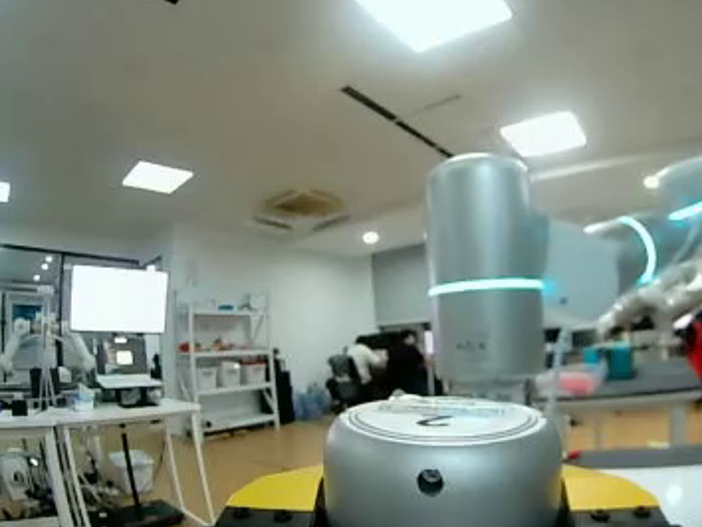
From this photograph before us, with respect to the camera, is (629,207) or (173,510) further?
(629,207)

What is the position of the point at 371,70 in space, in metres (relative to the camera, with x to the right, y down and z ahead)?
(0.079, -1.204, 2.436)

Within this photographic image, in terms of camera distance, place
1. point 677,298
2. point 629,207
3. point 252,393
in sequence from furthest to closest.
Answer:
point 252,393, point 629,207, point 677,298

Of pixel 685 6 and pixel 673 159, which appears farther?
pixel 673 159

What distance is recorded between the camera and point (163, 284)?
2.349 m

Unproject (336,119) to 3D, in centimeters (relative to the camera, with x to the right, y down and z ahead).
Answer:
(-14.4, -106.1, 300.7)

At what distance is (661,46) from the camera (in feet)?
5.907

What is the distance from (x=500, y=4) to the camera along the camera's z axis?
1.710 meters

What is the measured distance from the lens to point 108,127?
2.746 m

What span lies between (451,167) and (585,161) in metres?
3.909

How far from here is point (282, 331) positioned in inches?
217.57

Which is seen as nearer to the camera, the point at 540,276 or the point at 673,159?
the point at 540,276

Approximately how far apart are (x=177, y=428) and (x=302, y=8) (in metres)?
4.456

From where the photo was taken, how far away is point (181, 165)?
3.531 m

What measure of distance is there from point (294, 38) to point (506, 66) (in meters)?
1.305

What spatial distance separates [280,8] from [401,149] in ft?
5.987

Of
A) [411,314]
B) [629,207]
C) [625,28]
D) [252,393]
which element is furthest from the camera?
[411,314]

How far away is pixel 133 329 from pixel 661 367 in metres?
2.921

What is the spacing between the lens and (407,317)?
5682 millimetres

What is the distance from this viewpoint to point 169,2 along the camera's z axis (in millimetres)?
1713

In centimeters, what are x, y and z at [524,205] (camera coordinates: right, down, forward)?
(14.1, -5.0, 32.3)

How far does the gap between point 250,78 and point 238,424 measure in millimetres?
3681

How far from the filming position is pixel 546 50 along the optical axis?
6.904ft
